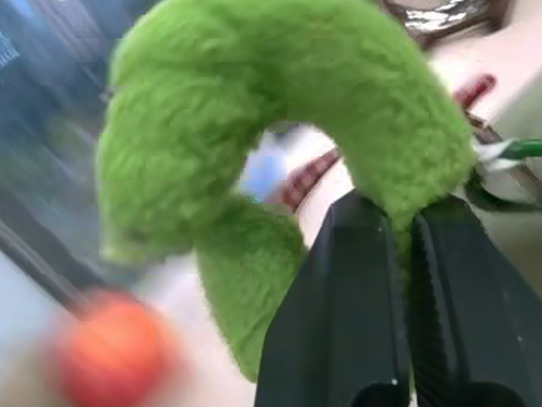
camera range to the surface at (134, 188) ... 83 mm.
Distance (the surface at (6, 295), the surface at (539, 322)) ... 718 mm.
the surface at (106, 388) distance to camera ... 414 mm.
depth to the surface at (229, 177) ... 87 mm.
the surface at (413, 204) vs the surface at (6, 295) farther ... The surface at (6, 295).
